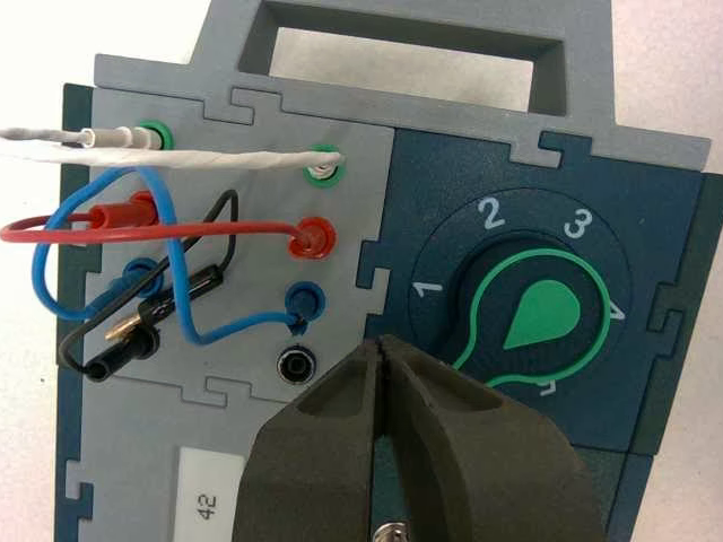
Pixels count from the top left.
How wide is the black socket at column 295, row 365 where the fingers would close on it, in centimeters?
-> 1.3 centimeters
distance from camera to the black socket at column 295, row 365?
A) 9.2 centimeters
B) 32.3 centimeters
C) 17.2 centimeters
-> C)
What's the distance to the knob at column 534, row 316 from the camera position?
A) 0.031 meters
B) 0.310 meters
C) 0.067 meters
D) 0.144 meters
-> D)
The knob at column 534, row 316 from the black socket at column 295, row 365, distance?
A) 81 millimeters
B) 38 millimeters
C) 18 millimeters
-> A)
